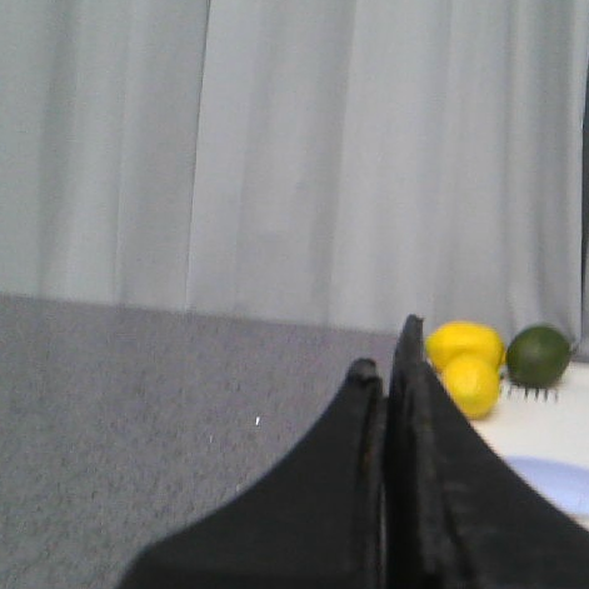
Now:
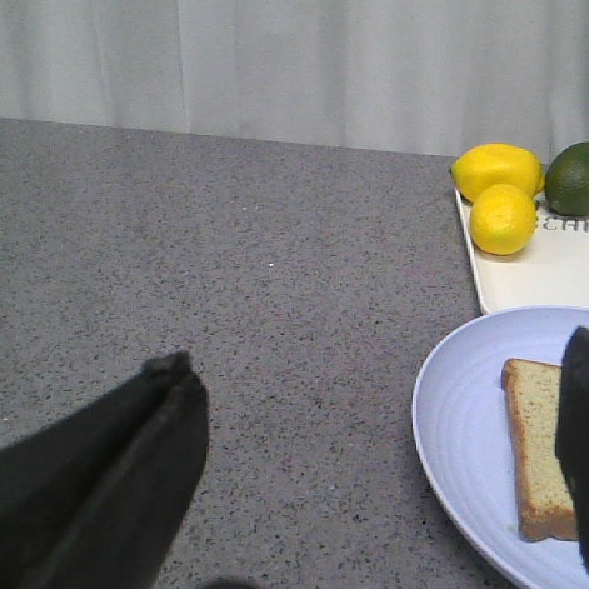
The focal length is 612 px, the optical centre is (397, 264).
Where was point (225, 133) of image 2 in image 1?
[220, 311]
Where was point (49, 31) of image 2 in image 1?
[75, 222]
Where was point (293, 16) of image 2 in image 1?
[289, 215]
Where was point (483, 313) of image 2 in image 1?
hidden
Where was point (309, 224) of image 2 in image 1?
[294, 388]
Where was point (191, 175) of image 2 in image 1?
[187, 345]
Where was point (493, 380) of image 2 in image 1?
hidden
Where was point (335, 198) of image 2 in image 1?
[318, 366]
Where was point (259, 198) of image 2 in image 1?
[248, 365]
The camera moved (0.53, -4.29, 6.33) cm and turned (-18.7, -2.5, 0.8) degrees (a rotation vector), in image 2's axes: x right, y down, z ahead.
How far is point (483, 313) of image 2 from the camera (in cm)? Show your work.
Same point in image 1: hidden, so can't triangulate
Depth ≈ 45.7 cm
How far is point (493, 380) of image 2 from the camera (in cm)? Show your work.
Same point in image 1: hidden, so can't triangulate
Depth ≈ 39.2 cm
